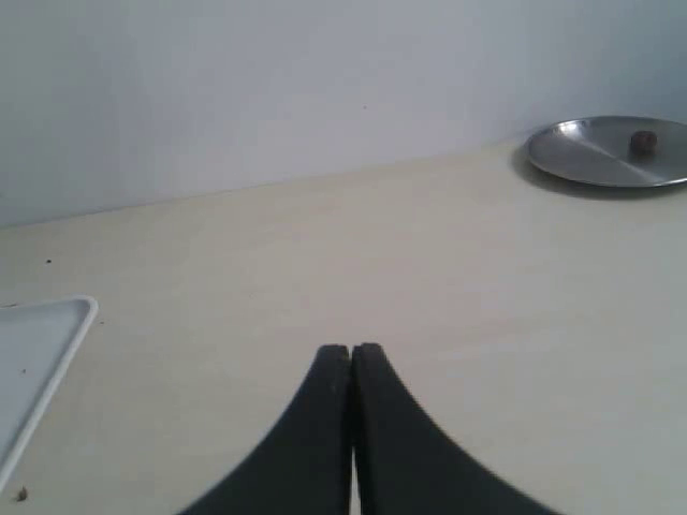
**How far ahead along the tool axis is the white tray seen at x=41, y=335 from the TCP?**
0.298 m along the approach axis.

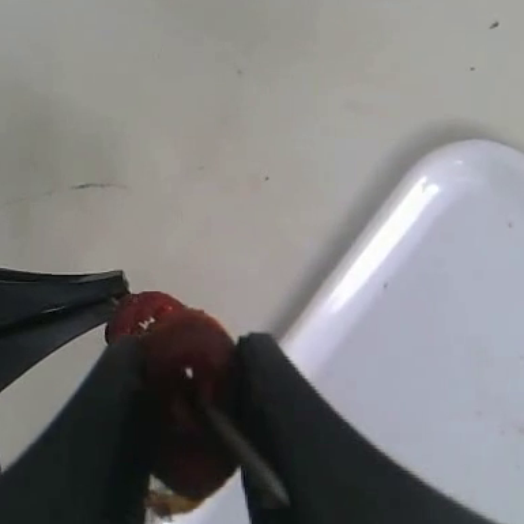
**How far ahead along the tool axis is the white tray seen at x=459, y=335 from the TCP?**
0.122 m along the approach axis.

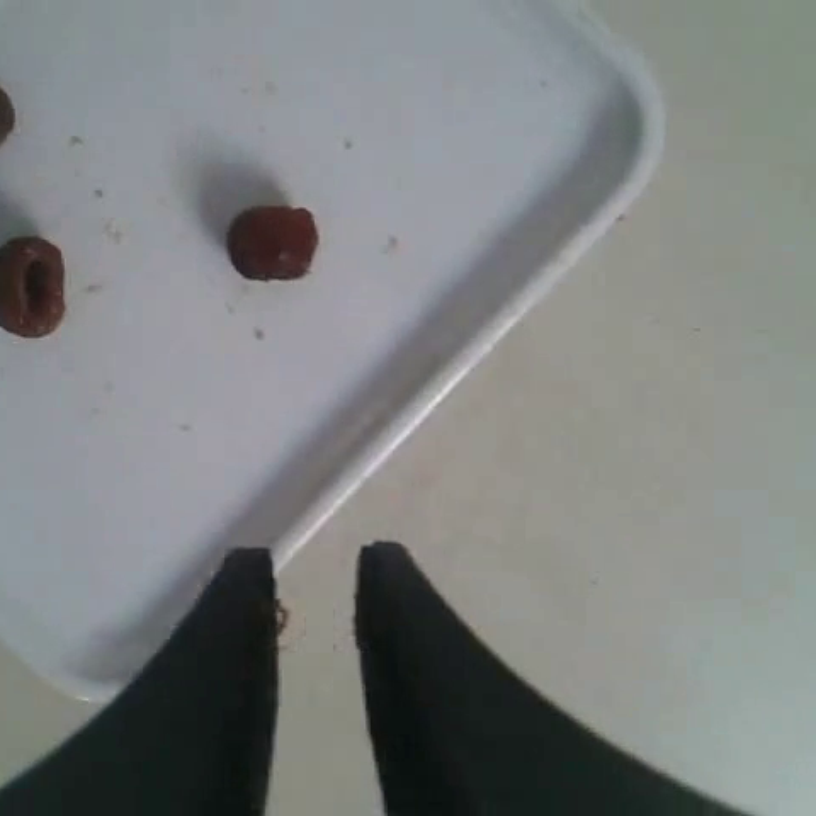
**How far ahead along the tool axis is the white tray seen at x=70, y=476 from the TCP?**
0.136 m along the approach axis.

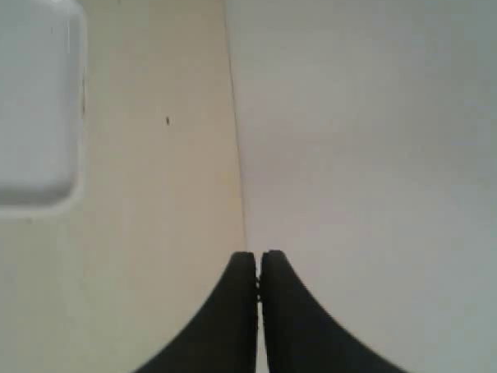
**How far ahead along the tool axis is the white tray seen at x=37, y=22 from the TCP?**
0.235 m along the approach axis.

